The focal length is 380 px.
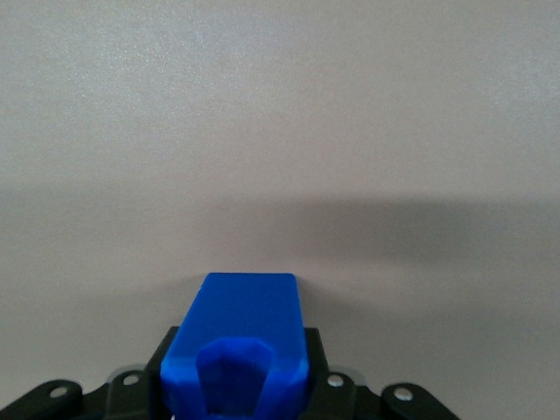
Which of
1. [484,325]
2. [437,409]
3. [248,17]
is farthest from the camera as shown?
[484,325]

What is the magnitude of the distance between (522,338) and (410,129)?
124mm

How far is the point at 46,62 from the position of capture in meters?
0.178

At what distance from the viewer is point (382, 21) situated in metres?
0.172

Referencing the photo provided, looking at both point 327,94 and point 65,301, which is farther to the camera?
point 65,301

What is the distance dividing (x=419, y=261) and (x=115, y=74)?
17.5cm

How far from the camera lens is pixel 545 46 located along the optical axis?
172 mm

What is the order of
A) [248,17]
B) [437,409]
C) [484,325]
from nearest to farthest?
[437,409] < [248,17] < [484,325]

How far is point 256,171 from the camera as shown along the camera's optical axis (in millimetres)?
184

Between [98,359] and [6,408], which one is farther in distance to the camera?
[98,359]

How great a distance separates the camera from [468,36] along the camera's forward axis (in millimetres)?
172

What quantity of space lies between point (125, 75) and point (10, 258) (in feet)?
0.377

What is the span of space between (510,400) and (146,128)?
0.777 ft

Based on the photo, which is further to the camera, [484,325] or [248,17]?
[484,325]

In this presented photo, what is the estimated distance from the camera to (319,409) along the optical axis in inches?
3.65

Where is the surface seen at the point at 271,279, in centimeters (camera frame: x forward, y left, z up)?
(18.2, 0.4, -3.3)

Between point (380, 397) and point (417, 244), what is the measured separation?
100mm

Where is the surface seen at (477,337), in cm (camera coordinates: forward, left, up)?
(19.6, -10.3, -6.7)

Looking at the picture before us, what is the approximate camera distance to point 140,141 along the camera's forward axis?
0.601 ft

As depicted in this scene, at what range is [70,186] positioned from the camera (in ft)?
0.616

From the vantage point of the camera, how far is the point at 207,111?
0.180 metres

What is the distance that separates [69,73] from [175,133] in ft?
0.191

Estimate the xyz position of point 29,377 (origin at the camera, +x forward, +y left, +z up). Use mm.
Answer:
(206, 140, -94)
